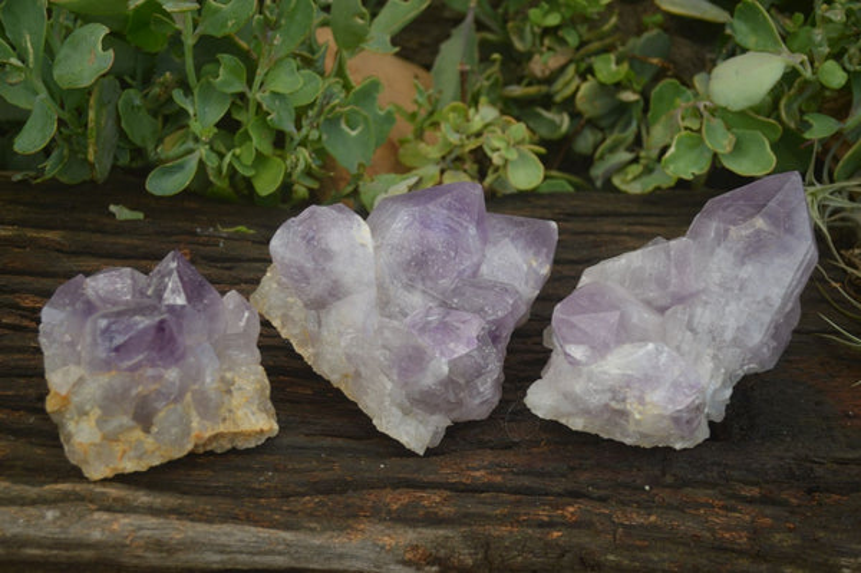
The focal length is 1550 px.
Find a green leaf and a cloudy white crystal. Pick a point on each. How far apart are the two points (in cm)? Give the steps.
Green leaf: pixel (102, 127), depth ≈ 59.9 cm
Cloudy white crystal: pixel (409, 302), depth ≈ 56.7 cm
Gap in the image plane ≈ 13.7 cm
Depth gap = 59.9 - 56.7 = 3.2 cm
Total distance = √(gap in the image plane² + depth gap²) = √(13.7² + 3.2²) = 14.1 cm
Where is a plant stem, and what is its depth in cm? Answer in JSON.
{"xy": [188, 49], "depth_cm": 58.4}
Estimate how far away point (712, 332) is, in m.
0.563
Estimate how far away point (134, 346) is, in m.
0.522
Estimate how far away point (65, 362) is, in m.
0.532
